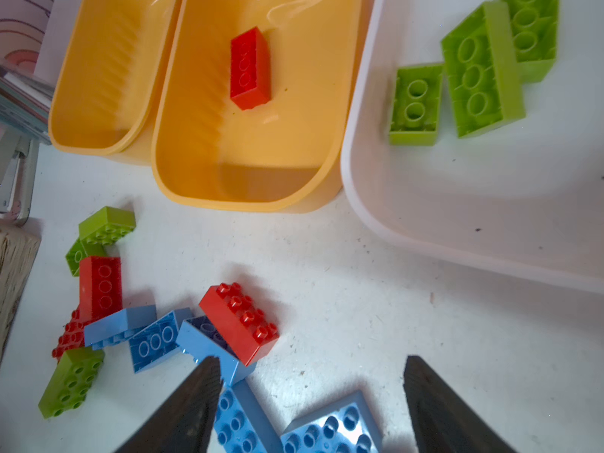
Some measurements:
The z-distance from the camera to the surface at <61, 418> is 30.9 centimeters.
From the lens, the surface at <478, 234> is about 16.6 centimeters away.
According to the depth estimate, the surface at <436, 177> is 18.0 centimeters from the camera.
